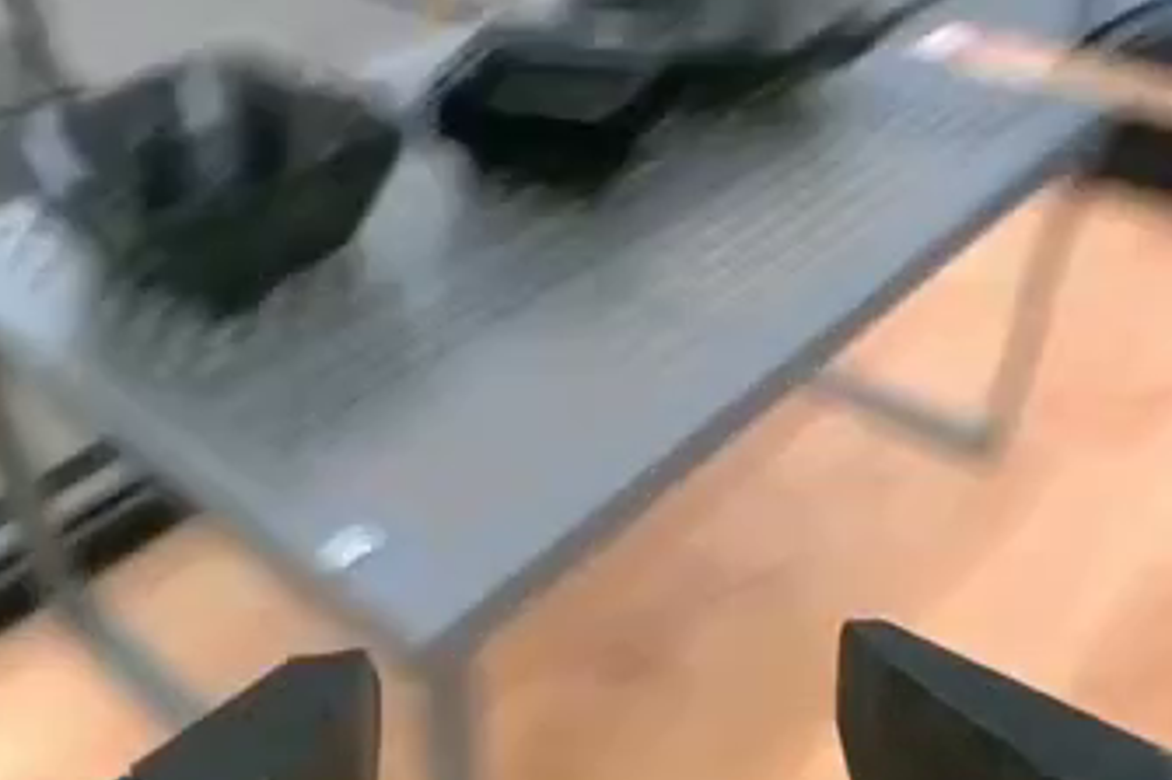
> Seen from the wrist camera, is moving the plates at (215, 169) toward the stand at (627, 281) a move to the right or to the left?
right
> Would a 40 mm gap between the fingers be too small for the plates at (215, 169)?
yes
